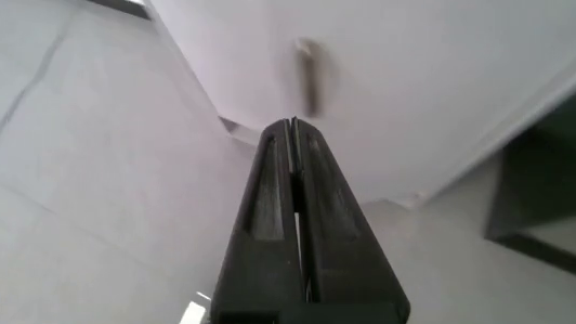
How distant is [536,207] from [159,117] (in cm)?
105.5

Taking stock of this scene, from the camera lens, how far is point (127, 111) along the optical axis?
1207 millimetres

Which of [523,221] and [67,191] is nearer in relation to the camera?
[523,221]

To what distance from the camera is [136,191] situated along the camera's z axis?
42.49 inches

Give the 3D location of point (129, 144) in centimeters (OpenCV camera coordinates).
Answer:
(-53.2, -5.8, 115.2)

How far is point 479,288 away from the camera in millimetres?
869

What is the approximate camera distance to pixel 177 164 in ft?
3.608

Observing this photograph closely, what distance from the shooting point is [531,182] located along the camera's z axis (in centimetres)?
77.7

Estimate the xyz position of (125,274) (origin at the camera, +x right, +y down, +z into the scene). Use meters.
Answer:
(-0.470, 0.324, 1.001)

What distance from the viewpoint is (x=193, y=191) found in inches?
41.55

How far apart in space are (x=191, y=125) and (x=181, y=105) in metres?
0.089

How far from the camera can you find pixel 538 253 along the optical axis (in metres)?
0.859

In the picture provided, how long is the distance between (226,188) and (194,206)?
11.0 cm

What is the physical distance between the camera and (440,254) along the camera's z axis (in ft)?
2.974

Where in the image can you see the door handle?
(308, 76)

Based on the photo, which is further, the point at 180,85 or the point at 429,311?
the point at 180,85

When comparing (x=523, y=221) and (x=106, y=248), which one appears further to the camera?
(x=106, y=248)

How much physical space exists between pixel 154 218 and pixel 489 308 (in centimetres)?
89.6
